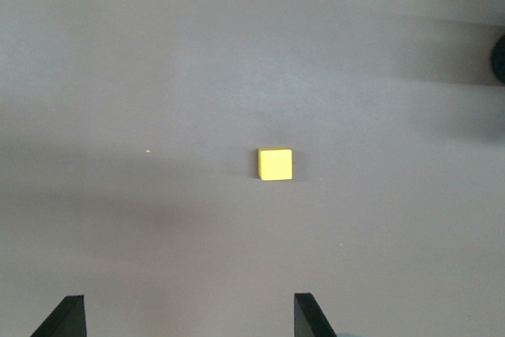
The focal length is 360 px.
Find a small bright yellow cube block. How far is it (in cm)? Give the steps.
Pixel: (275, 161)
Edge pixels: (259, 164), (292, 164)
Size in the image = 292 - 259 = 33 px
Real size ≈ 5.4 cm
Depth = focal length × real size / size in the image = 360 × 5.4 / 33 = 58.9 cm
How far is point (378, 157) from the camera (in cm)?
62.0
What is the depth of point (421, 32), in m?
0.58
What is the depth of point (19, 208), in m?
0.65
